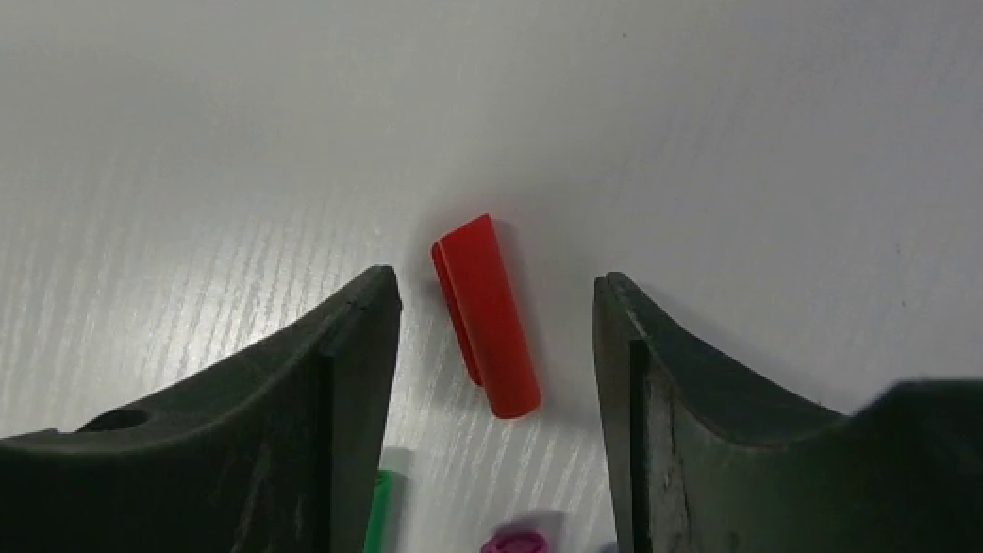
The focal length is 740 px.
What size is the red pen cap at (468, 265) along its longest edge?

4.1 centimetres.

